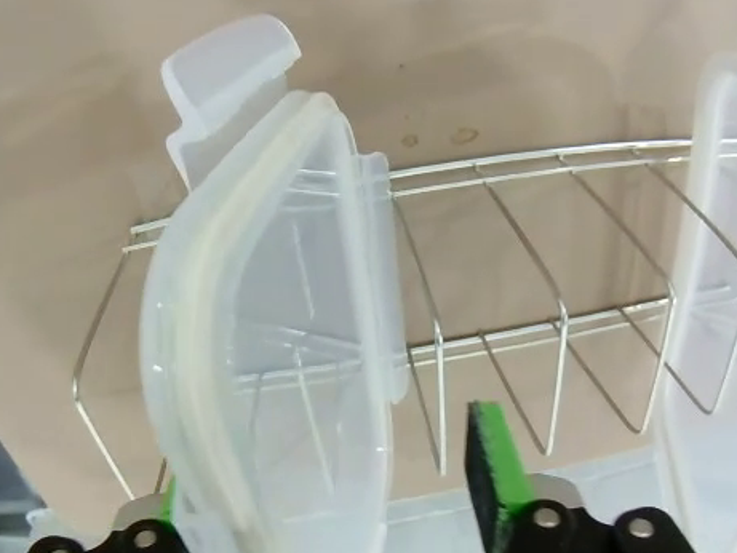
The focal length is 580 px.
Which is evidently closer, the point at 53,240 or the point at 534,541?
the point at 534,541

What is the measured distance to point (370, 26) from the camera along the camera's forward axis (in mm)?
211

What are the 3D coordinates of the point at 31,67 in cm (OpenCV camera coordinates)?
(-14.1, -8.9, 20.5)

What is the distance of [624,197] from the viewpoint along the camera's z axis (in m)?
0.249

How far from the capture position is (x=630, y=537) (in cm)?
9.0

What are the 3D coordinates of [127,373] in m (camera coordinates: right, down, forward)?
(-0.125, 0.049, 0.279)

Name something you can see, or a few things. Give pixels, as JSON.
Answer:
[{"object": "clear lid", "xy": [272, 368]}]

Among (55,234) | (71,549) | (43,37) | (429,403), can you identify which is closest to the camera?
(71,549)

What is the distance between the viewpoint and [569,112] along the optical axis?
0.754 ft

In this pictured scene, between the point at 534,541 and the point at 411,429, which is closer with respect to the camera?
the point at 534,541

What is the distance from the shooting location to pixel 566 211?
0.826 feet

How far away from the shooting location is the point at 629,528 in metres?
0.092

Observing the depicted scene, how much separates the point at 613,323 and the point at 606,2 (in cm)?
15.9

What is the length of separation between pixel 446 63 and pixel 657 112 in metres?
0.098

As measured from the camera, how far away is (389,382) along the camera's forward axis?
0.281 meters

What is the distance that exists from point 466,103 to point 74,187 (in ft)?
0.561

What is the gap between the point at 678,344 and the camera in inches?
11.26

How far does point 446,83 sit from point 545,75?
0.042m
